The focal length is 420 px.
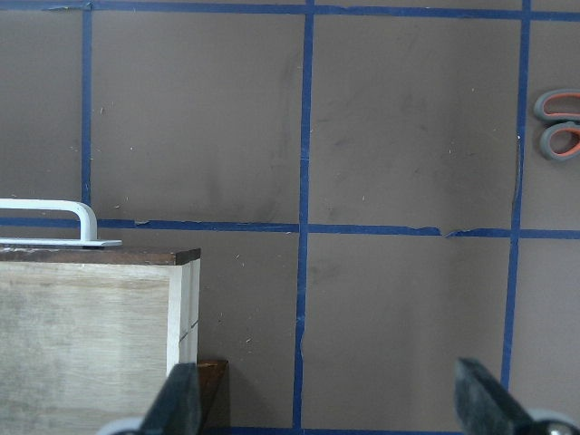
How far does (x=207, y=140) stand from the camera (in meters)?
0.465

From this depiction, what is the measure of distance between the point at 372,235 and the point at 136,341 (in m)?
0.264

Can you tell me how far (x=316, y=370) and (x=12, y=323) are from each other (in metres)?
0.306

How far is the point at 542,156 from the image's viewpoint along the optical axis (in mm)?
465

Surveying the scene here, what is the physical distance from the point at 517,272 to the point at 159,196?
0.410m

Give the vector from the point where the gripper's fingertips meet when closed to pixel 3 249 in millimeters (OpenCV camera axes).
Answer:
(-210, -37, 128)

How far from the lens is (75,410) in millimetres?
352

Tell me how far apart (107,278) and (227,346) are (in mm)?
179

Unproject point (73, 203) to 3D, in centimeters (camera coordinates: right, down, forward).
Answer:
(-16.5, -1.2, 31.9)

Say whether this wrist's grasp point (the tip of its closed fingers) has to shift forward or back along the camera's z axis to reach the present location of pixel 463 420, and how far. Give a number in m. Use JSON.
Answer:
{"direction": "back", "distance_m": 0.022}

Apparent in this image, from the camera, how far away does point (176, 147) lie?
0.466 m

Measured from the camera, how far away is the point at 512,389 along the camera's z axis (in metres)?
0.482

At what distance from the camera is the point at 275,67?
459 millimetres

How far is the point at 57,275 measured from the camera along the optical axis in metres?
0.352

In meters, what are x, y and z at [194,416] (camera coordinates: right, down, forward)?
(-0.032, 0.066, 0.140)

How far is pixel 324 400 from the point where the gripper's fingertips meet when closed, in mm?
357

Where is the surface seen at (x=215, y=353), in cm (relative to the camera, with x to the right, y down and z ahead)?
(-8.7, 15.4, 48.1)

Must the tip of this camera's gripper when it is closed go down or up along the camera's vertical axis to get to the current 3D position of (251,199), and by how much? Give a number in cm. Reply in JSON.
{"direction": "up", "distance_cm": 7.9}

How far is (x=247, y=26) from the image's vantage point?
45.6 centimetres

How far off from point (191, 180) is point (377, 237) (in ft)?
0.711

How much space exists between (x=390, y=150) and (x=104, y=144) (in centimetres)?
31.6

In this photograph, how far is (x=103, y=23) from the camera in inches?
17.98
